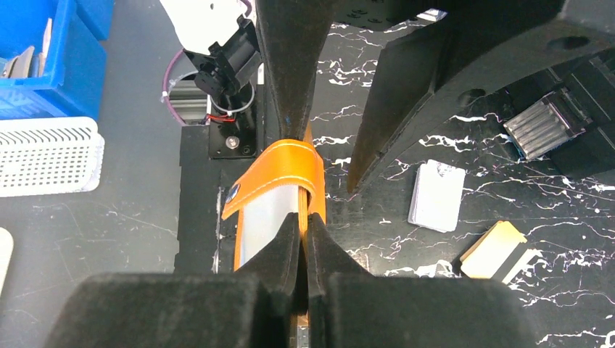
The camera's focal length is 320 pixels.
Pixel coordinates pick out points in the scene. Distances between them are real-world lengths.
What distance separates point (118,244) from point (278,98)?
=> approx. 16.1 inches
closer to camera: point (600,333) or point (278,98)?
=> point (278,98)
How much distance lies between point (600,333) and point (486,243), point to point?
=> approx. 7.0 inches
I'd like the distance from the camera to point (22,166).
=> approx. 17.4 inches
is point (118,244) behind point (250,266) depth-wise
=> yes
